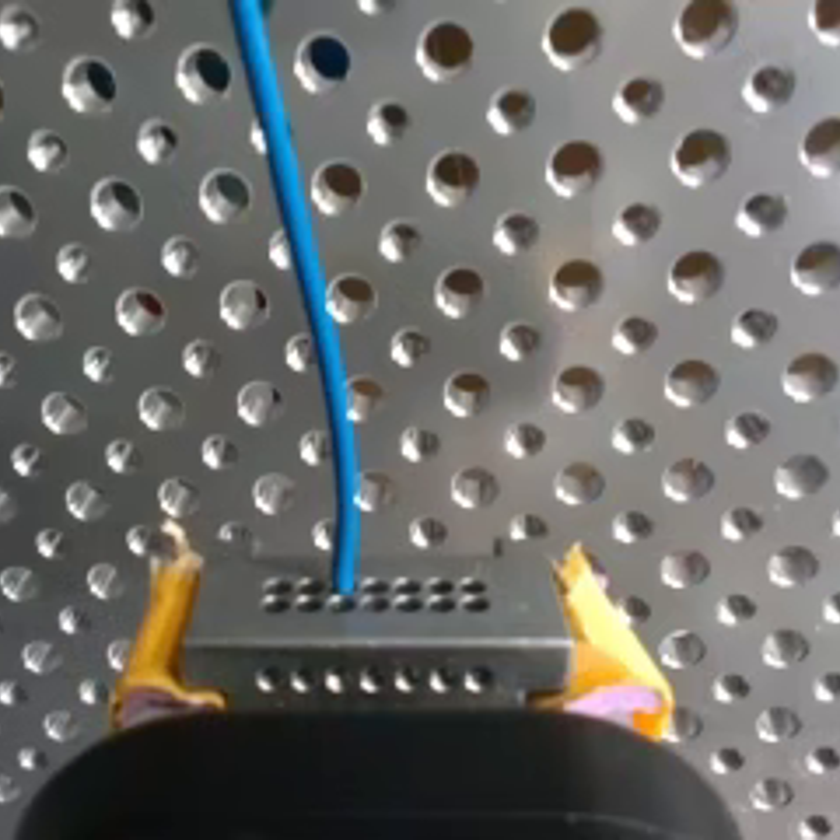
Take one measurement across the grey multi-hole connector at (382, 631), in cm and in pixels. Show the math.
Real size ≈ 4.0 cm
Endpoints: (190, 631), (568, 631)
Size in the image = 568 - 190 = 378 px
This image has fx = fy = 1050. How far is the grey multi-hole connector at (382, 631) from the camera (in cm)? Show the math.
Distance = focal length × real size / size in the image = 1050 × 4.0 / 378 = 11.1 cm
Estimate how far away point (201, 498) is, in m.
0.215
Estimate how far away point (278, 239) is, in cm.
18.8
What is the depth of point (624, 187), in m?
0.177
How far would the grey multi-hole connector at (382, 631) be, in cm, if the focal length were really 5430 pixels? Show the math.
Distance = focal length × real size / size in the image = 5430 × 4.0 / 378 = 57.5 cm
